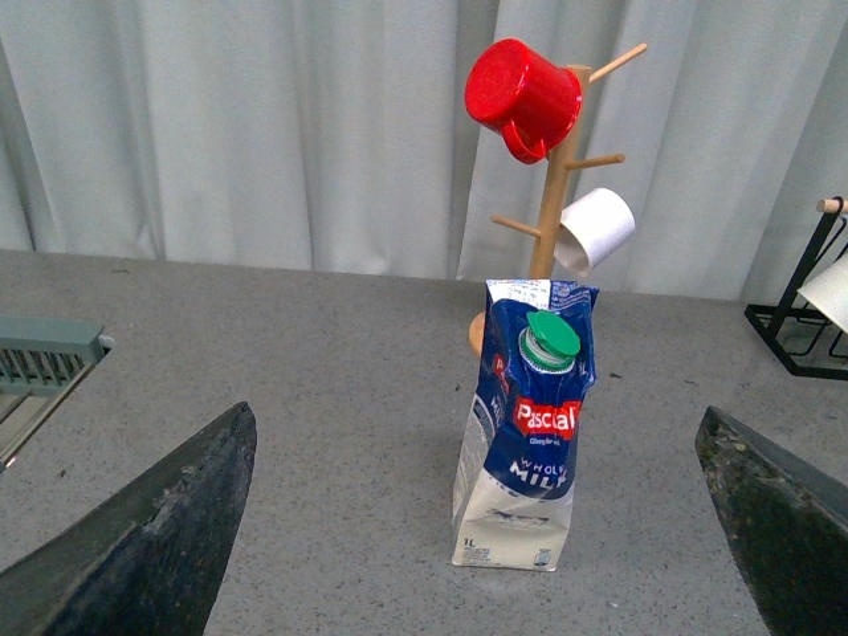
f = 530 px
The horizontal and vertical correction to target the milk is 44 millimeters to the right and 122 millimeters down.
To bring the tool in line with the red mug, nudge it right.
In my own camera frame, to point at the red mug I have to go up.
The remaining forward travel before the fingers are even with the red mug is 347 millimeters.
